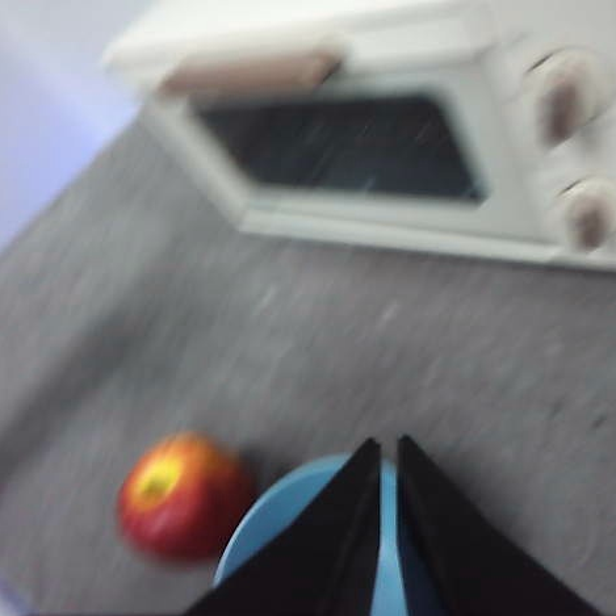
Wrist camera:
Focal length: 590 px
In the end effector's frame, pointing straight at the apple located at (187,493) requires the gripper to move down.
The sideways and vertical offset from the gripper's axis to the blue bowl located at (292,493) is 5 centimetres left and 13 centimetres down.
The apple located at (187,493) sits 25 centimetres from the gripper's fingertips.
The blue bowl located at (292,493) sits 21 centimetres from the gripper's fingertips.
